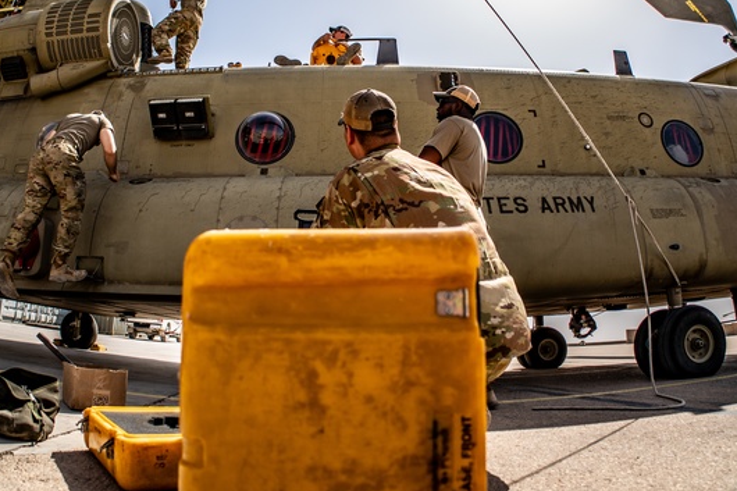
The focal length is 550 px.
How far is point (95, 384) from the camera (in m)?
3.150
